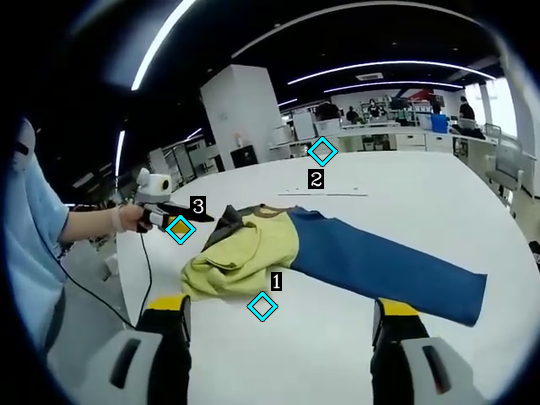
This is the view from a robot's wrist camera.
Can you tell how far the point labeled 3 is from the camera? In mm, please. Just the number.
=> 254
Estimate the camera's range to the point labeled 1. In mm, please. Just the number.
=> 221
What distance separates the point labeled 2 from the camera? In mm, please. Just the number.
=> 2217
